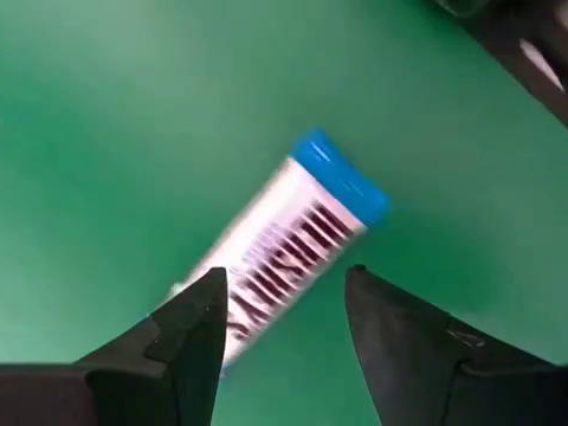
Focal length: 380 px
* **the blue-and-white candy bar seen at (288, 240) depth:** 4.7 in
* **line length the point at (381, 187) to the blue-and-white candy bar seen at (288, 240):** 1.3 in
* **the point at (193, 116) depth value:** 4.7 in
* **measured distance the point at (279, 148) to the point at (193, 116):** 1.2 in
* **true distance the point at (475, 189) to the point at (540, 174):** 0.7 in
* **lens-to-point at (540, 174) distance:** 4.5 in
